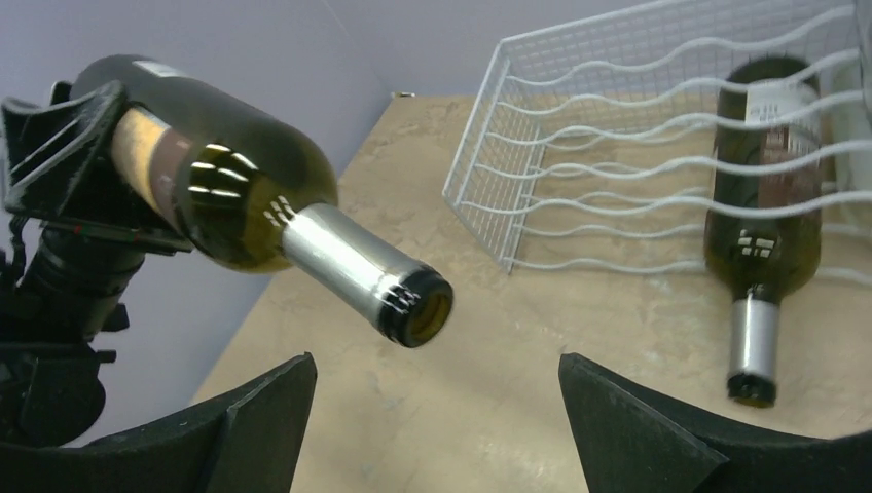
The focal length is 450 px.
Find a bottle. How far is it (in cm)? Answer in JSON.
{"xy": [228, 172], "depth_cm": 18.4}
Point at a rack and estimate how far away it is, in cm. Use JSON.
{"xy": [585, 164], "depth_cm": 51.8}
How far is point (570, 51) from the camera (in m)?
0.443
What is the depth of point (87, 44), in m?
0.506
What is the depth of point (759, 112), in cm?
35.2
